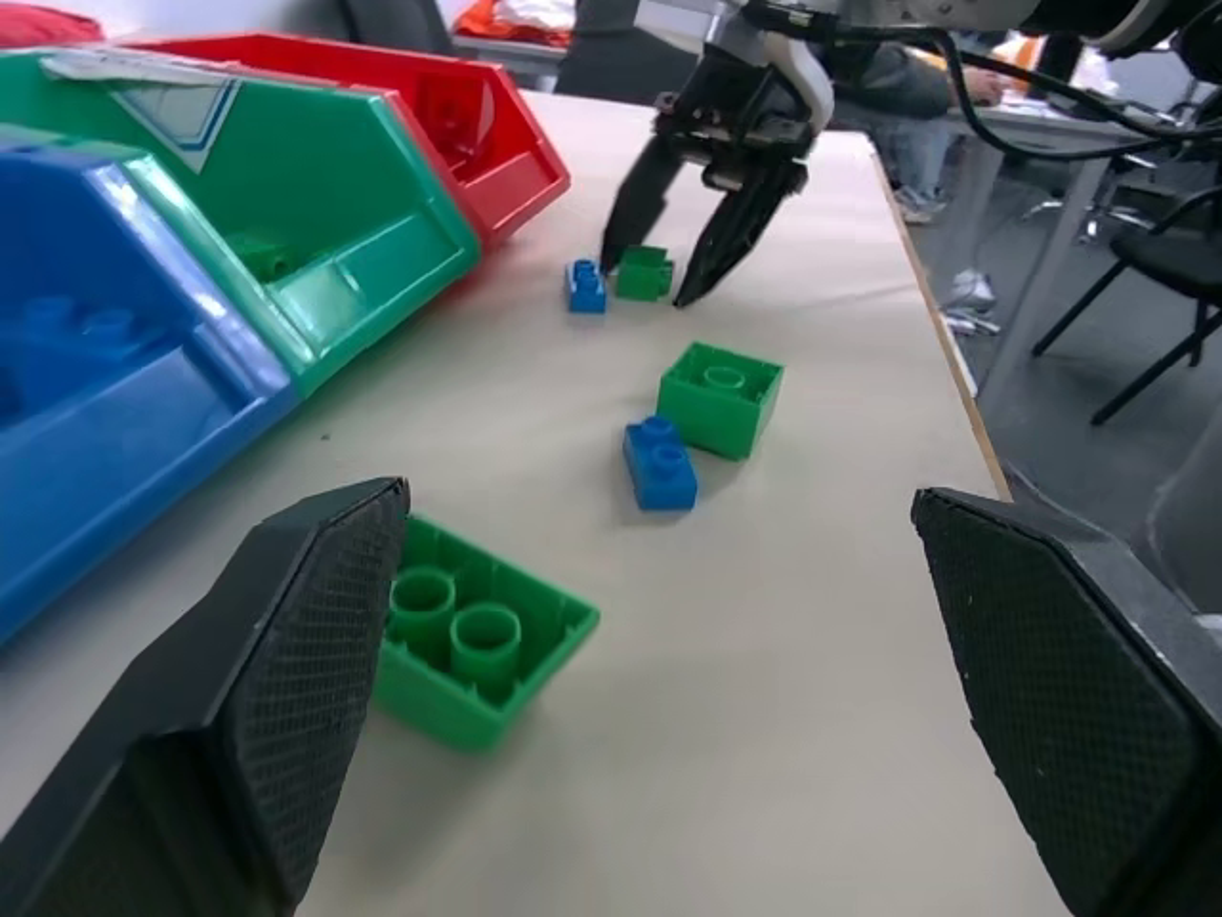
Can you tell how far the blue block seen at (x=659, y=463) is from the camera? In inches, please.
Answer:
8.4 in
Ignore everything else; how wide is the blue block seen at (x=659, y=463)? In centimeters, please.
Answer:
1.7 cm
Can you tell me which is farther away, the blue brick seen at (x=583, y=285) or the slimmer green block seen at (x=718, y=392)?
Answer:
The blue brick
